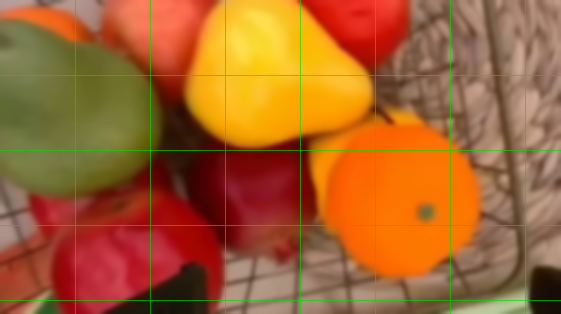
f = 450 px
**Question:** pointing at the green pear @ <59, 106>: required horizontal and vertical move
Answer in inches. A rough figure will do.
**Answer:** left by 5 in; up by 1 in

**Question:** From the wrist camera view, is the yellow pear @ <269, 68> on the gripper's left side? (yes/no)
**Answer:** yes

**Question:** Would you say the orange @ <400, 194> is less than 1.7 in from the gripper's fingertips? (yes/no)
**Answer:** no

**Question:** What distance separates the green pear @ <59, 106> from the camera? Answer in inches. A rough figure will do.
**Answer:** 7 in

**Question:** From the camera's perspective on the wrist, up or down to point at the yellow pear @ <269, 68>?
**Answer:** up

